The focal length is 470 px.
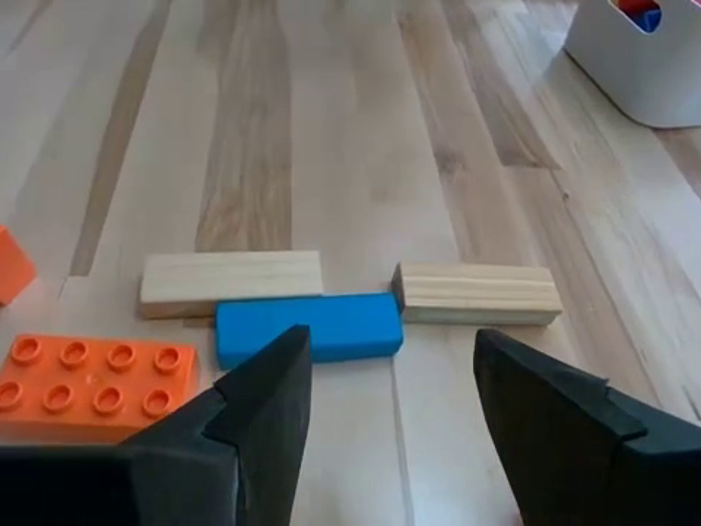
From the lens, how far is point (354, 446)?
0.182 m

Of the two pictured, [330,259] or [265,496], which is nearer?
[265,496]

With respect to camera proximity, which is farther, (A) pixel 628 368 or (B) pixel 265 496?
(A) pixel 628 368

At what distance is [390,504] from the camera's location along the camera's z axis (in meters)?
0.171

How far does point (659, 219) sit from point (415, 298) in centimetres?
18.2

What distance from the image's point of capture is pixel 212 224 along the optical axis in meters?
0.237

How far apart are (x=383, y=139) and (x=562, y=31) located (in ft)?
0.830

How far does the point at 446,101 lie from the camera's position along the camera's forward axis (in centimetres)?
33.1

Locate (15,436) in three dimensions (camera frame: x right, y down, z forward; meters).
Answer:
(-0.115, 0.059, 0.161)

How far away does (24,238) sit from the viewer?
0.216 m

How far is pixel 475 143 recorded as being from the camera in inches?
12.06

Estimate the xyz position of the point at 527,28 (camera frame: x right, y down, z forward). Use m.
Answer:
(0.157, -0.208, 0.418)

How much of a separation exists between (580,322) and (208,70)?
273 millimetres

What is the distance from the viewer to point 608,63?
0.358m

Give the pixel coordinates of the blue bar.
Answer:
[311, 320]

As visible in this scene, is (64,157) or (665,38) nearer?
(64,157)

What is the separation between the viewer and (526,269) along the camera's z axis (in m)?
0.227

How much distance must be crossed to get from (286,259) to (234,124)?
11.7cm
